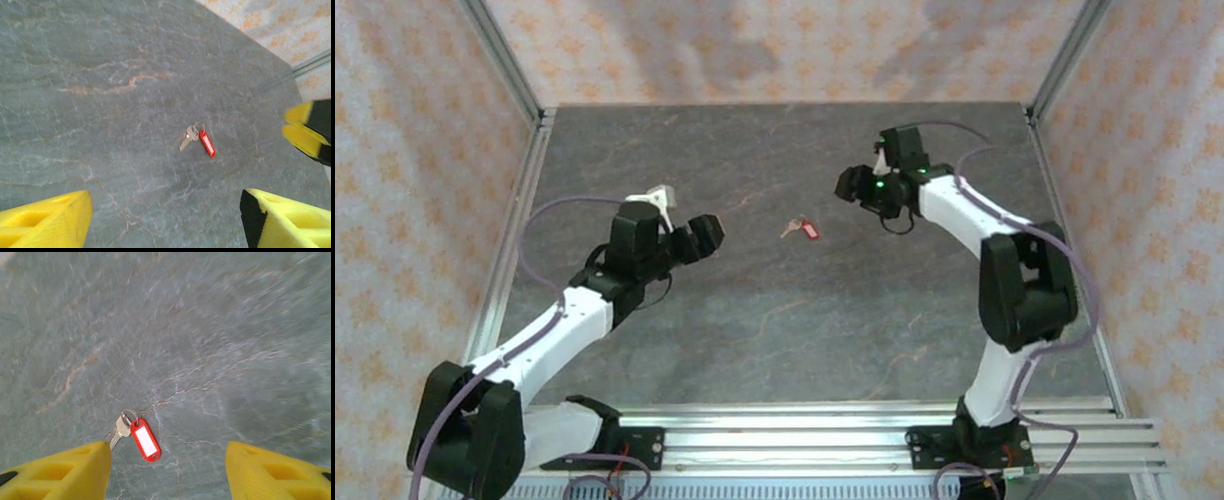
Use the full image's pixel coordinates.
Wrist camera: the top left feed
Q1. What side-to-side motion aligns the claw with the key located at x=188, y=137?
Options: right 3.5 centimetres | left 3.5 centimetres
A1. right 3.5 centimetres

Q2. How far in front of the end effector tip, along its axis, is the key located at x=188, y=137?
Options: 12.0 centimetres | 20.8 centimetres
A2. 20.8 centimetres

